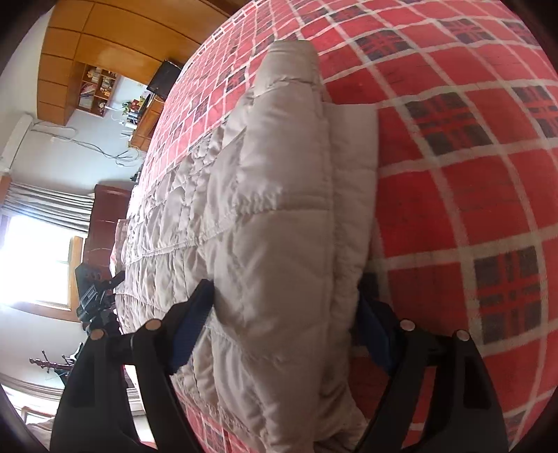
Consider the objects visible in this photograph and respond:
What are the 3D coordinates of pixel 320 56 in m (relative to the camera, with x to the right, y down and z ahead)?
(0.041, -0.168, 0.156)

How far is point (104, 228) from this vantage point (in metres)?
1.907

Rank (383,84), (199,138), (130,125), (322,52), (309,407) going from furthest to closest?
(130,125)
(199,138)
(322,52)
(383,84)
(309,407)

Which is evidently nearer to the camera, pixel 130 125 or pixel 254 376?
pixel 254 376

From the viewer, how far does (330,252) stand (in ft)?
0.290

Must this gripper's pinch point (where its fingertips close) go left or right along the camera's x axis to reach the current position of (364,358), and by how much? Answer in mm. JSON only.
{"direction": "right", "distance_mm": 45}

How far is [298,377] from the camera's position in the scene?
0.249ft

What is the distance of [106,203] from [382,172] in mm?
2856

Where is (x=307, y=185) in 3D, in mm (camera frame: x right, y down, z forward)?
(12, -18, 89)

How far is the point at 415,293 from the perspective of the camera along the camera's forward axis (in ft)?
0.276

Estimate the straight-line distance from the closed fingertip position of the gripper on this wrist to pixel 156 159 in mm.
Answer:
487

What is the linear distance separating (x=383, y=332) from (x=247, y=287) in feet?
0.199

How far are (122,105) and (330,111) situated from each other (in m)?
3.467

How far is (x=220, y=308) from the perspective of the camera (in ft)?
0.347

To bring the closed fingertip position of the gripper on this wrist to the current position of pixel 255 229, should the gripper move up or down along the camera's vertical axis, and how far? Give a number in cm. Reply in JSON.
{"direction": "up", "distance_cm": 3.6}

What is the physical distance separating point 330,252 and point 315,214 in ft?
0.056

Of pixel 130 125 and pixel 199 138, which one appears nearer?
pixel 199 138

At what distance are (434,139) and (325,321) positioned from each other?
4.38 inches

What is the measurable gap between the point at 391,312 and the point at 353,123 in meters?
0.101

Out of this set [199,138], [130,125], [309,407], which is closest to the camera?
[309,407]

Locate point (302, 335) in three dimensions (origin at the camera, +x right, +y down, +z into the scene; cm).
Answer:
(1.0, 4.5, 8.1)

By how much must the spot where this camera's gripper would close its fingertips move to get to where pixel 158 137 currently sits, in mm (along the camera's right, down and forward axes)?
(-353, -301, 382)

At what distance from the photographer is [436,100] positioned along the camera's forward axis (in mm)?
86

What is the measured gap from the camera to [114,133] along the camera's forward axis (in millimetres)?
2122

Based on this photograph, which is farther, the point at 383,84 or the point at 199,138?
the point at 199,138

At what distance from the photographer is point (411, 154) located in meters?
0.096

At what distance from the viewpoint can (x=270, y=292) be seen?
8.4 cm
